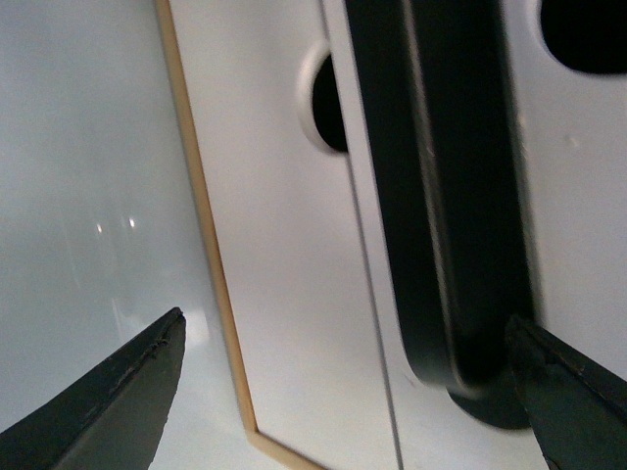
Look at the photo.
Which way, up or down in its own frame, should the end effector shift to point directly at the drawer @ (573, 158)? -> up
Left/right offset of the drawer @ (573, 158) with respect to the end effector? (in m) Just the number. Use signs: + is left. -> -0.052
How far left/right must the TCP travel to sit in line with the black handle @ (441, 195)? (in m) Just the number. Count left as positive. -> -0.020
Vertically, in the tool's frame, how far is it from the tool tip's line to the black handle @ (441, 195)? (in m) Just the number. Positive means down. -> -0.036
